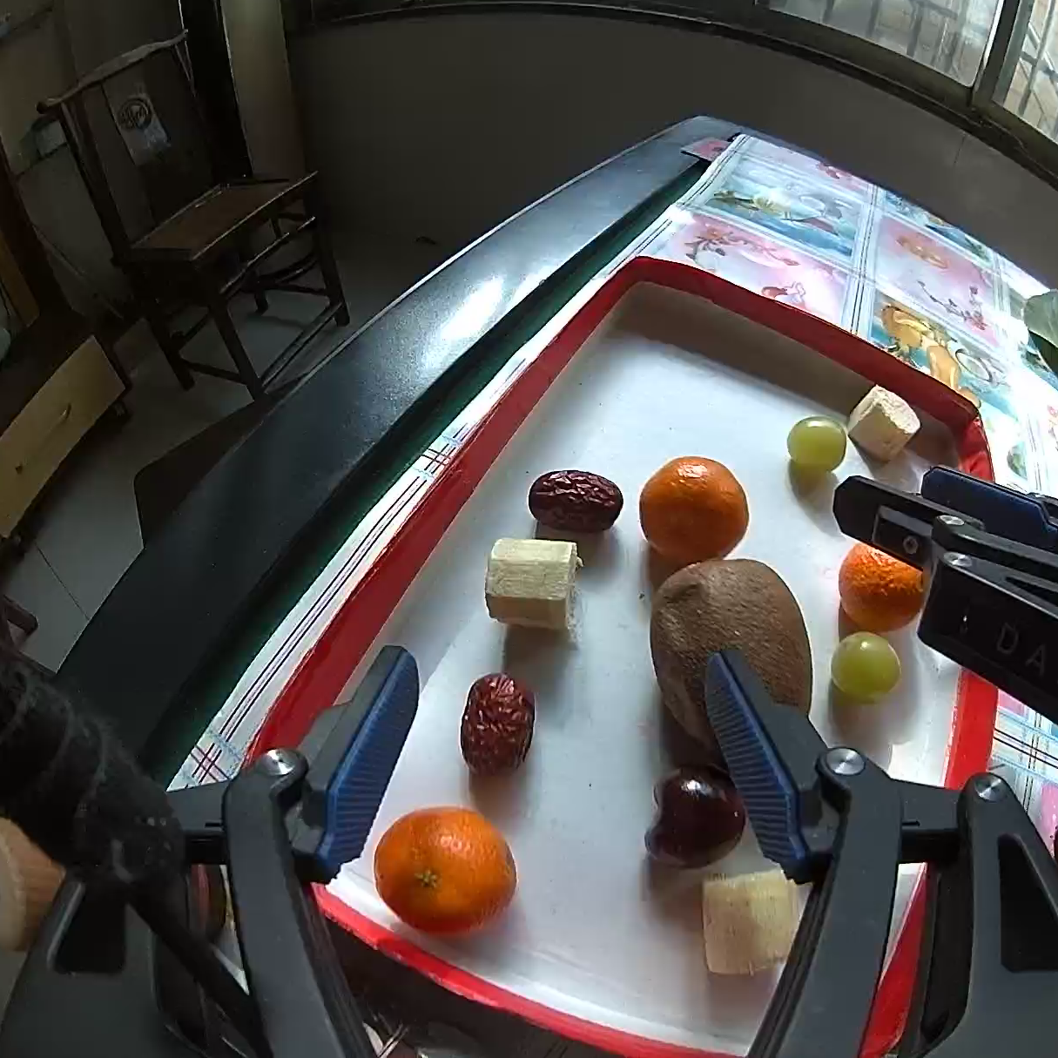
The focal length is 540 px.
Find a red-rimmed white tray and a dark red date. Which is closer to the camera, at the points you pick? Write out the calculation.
Red-rimmed white tray: pixel (671, 360), depth ≈ 23.8 cm
Dark red date: pixel (569, 497), depth ≈ 17.7 cm
Comparison: 17.7 < 23.8
Closer to the camera: dark red date
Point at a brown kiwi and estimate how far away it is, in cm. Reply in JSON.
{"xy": [715, 603], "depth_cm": 13.4}
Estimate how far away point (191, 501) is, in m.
0.18
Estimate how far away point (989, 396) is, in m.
0.26
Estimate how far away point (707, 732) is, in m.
0.13
